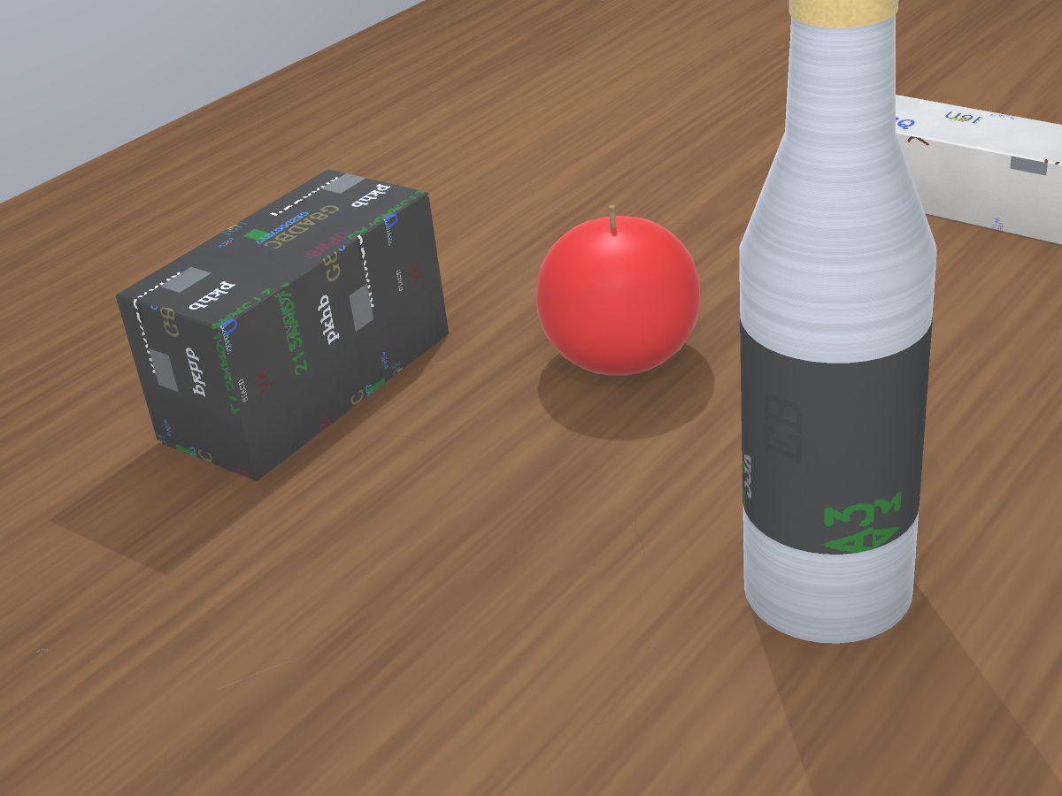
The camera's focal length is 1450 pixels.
The box at pixel (286, 319) to the bottle at pixel (835, 340), how far, in cm? Tell me briefly.
~25.5 centimeters
Which is the more faraway one, the bottle at pixel (835, 340) or the box at pixel (286, 319)? Answer in a sentence.
The box lies farther out.
Which is further off, the spot at (334, 357) or the spot at (784, 202)? Answer in a sentence.
That would be the spot at (334, 357).
